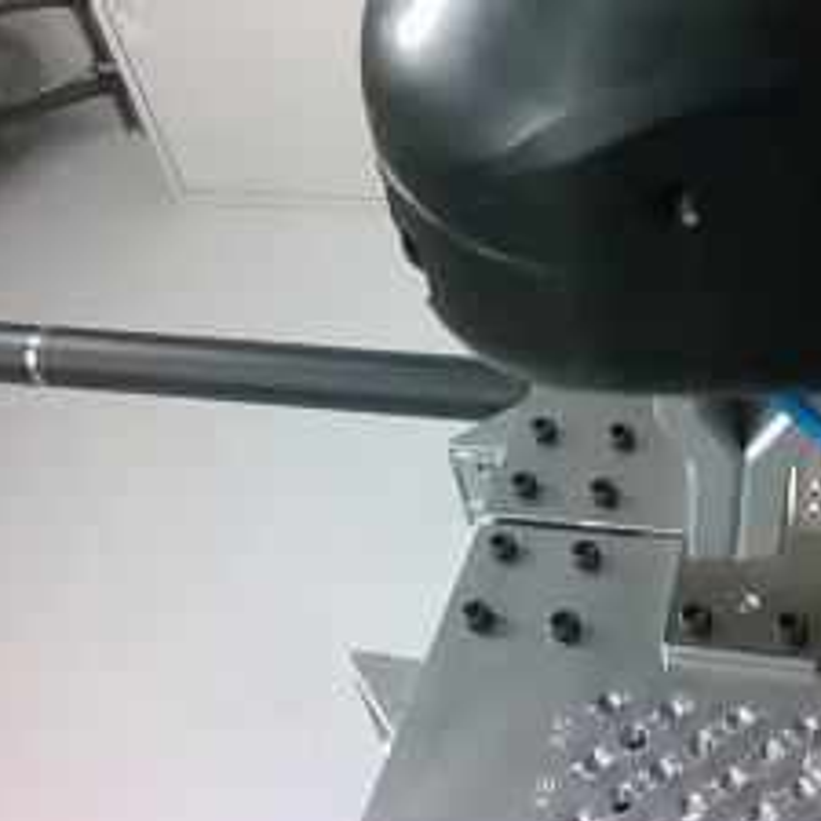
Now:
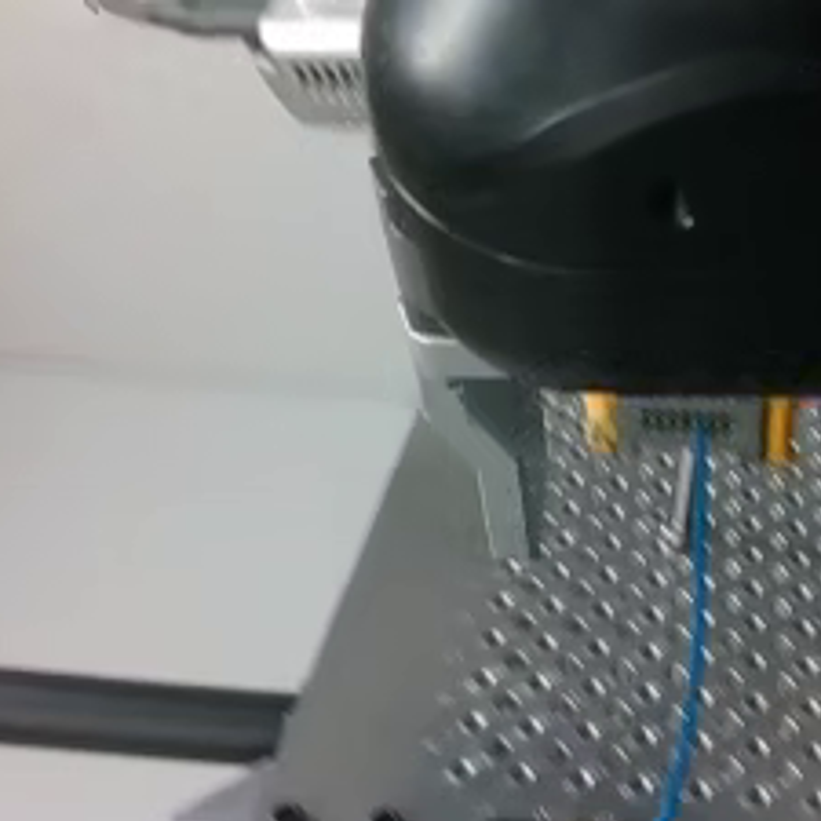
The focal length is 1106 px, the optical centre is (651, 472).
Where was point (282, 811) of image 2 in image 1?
[538, 422]
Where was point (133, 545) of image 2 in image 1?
hidden
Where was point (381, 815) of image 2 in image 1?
[615, 426]
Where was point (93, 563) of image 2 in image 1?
hidden
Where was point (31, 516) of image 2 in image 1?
[300, 334]
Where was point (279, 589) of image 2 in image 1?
hidden
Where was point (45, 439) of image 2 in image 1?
[307, 269]
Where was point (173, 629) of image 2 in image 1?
[425, 428]
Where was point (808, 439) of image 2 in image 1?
out of view
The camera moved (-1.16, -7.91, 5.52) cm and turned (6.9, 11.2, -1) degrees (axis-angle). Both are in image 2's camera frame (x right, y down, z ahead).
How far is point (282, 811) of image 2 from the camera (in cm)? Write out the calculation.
Same point in image 1: (538, 422)
Lens distortion: small
Without the rotation = (538, 422) rotated by (-6.9, -11.2, 1) degrees = (311, 552)
Disparity in y = 552 - 811 = -259 px
Pixels from centre = 552 - 472 = 80 px
Depth = (focal length × move down - pixels from centre × move ahead) / disparity = (1106 × (-7.91) - 80 × 5.52) / (-259) = (-8748.46 - 441.6) / (-259) = -9190.06 / (-259) = 35.5 cm
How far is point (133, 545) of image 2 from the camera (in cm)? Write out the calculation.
Same point in image 1: hidden, so can't triangulate
Depth by eye ≈ 138.8 cm
